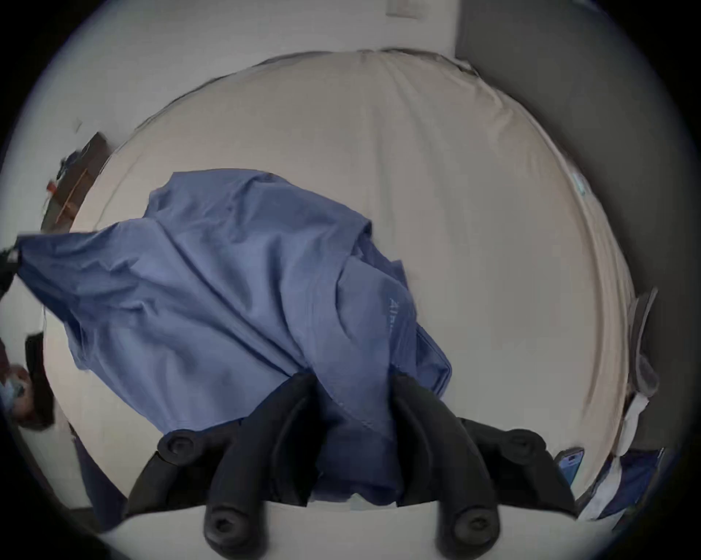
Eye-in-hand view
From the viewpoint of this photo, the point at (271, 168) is 9 inches away.
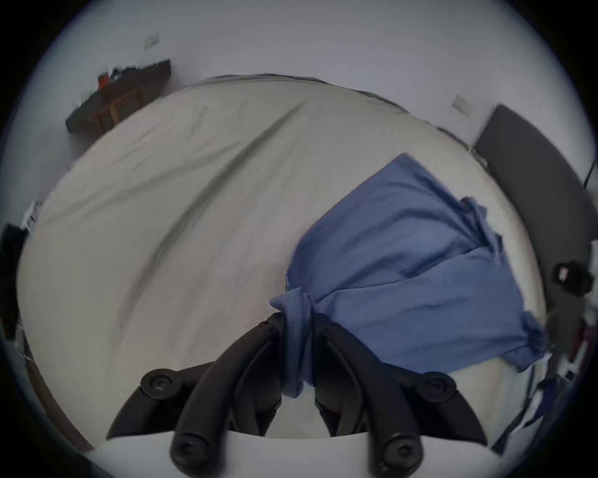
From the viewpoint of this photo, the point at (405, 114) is 27 inches away.
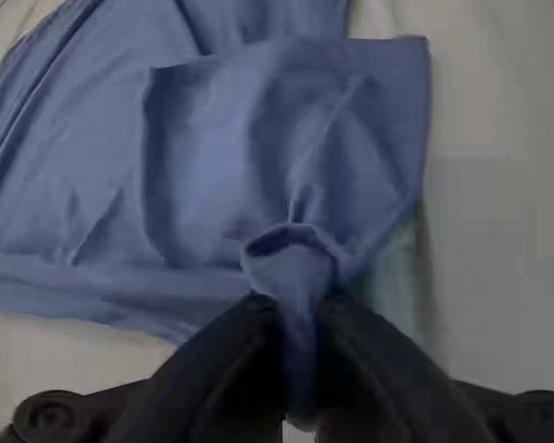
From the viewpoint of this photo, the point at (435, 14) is 6 inches away.
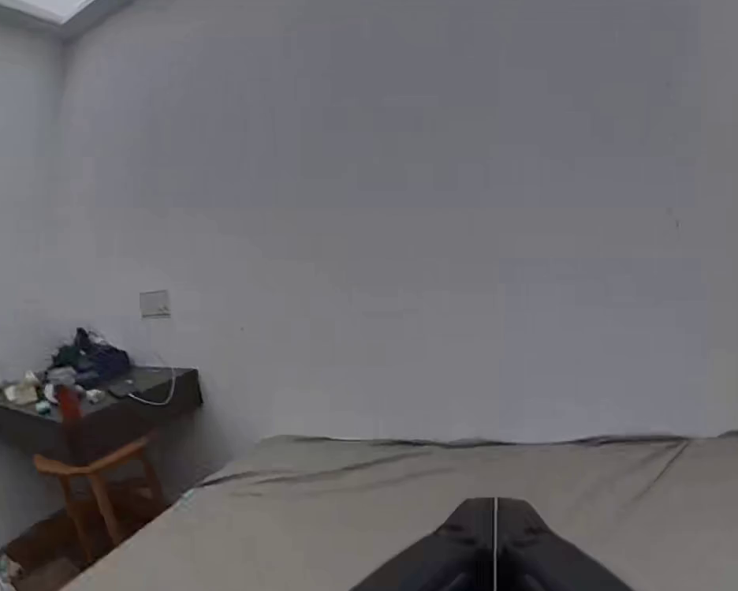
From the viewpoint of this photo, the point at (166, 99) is 62 inches away.
